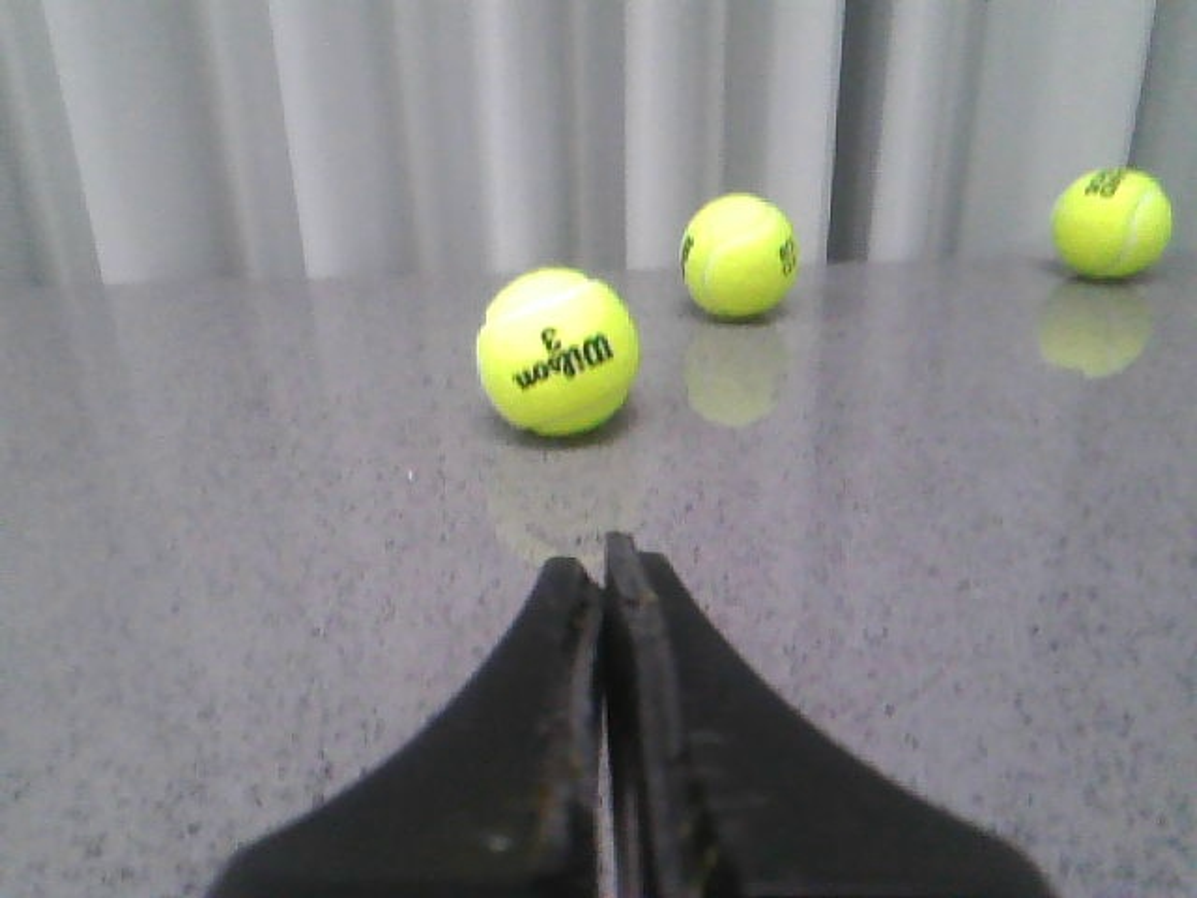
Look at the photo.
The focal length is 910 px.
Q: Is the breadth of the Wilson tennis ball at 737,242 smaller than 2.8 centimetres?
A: No
